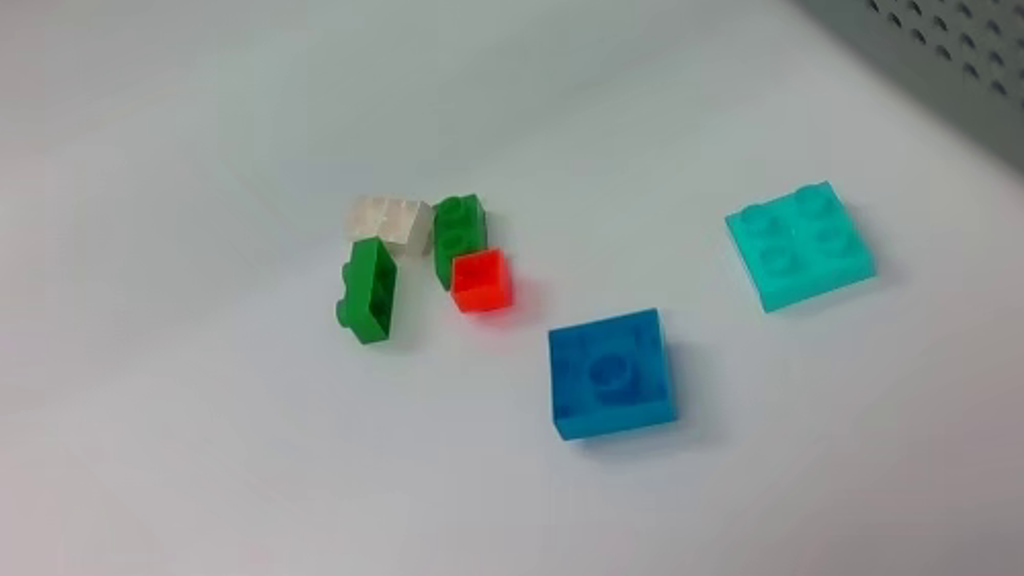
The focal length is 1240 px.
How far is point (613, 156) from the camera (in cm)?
42.0
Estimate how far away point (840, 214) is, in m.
0.354
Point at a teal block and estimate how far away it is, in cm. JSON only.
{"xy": [799, 244], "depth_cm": 35.2}
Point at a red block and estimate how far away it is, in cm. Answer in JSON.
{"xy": [482, 275], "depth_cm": 38.7}
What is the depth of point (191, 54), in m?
0.569
